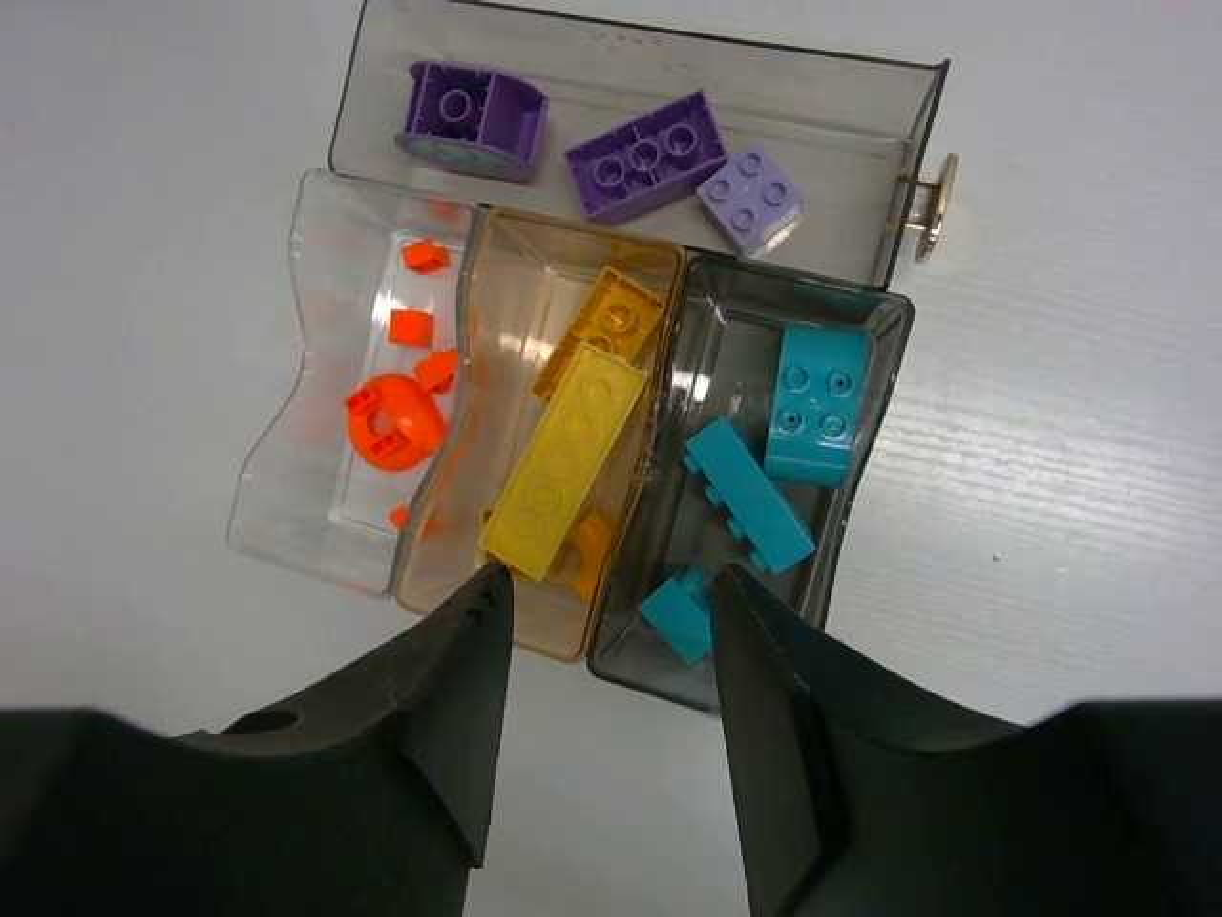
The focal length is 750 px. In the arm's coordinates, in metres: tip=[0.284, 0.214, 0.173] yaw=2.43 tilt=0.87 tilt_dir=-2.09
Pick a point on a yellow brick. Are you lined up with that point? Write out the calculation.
Yellow brick: pixel (596, 396)
Where the gripper would land if lowered vertically: (709, 520)
Gap right in the image: about -0.042 m
Gap up in the image: about 0.052 m
Image right, in the arm's axes = (cos(yaw), sin(yaw)) = (cos(2.43), sin(2.43)) = (-0.757, 0.653)
Image up, in the arm's axes = (-sin(yaw), cos(yaw)) = (-0.653, -0.757)
Move = gap right * image right + gap up * image up = -0.042 * (-0.757, 0.653) + 0.052 * (-0.653, -0.757) = (-0.002, -0.067) m
Target = tip + move = (0.284, 0.214) + (-0.002, -0.067) = (0.282, 0.147) m
Length of the move = sqrt((-0.002)^2 + (-0.067)^2) = 0.067 m
Lined up (within 0.02 m)? 0.067 >= 0.02, so no
